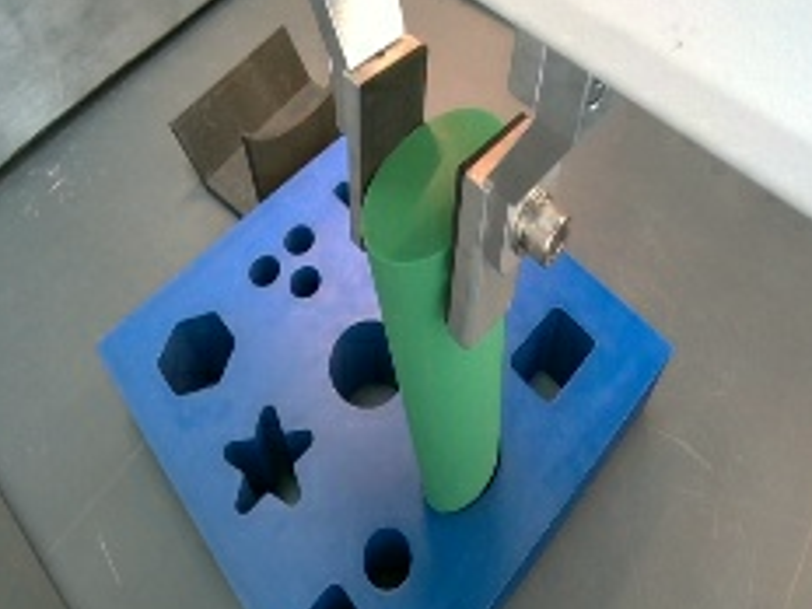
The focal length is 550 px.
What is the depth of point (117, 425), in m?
0.35
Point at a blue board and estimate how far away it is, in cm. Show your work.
Location: (257, 379)
Endpoints: (152, 297), (522, 568)
Span in the image = √((522 − 152)² + (568 − 297)²) = 459 px
Physical span ≈ 23.6 cm
Distance = focal length × physical span ÷ span in the image = 550 × 23.6 ÷ 459 = 28.3 cm
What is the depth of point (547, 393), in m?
0.34
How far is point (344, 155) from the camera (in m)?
0.37
